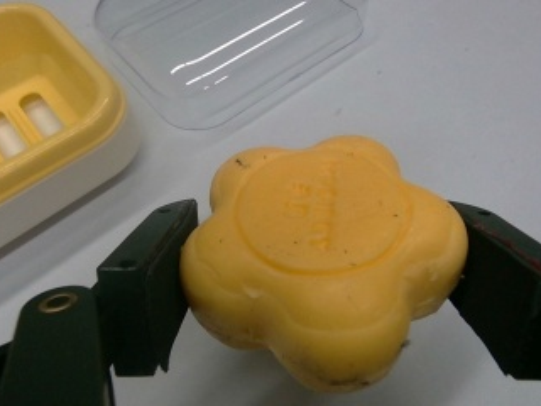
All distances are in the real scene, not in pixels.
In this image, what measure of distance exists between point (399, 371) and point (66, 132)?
140 millimetres

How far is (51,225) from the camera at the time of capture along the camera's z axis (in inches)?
6.01

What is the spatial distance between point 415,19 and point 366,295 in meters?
0.204

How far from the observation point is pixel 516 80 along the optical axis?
0.186m

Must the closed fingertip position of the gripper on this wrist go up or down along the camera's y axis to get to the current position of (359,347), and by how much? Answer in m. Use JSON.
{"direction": "down", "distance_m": 0.016}

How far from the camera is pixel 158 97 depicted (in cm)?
18.5

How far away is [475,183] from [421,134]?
0.108 ft

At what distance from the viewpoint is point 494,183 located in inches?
6.19

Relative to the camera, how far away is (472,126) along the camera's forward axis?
17.3 cm

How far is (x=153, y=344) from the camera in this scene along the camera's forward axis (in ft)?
0.226

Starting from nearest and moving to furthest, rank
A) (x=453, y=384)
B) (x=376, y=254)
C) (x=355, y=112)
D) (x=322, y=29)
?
(x=376, y=254) < (x=453, y=384) < (x=355, y=112) < (x=322, y=29)

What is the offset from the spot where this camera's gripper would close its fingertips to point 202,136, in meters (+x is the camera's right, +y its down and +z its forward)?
(-0.045, -0.039, 0.060)

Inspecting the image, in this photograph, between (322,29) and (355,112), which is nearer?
(355,112)

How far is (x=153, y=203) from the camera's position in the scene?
6.16 inches

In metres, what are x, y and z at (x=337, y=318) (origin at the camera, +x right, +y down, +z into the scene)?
(0.011, 0.020, 0.061)

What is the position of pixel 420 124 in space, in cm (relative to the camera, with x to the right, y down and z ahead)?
(7.2, -3.8, 17.4)

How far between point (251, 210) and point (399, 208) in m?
0.031

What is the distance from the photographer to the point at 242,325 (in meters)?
0.072

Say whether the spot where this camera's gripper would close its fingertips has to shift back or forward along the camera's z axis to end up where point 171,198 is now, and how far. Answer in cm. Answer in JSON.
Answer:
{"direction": "forward", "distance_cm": 4.4}

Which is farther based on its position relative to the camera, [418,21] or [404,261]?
[418,21]

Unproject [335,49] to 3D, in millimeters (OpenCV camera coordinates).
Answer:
(36, -84, 200)

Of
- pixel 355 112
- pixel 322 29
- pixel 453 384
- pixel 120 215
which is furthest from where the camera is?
pixel 322 29

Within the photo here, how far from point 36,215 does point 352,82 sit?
0.506 feet

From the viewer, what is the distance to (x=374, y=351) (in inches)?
2.40

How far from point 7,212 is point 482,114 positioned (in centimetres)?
20.6

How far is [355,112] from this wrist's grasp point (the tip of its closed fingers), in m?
0.088

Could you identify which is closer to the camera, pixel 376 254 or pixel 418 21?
pixel 376 254
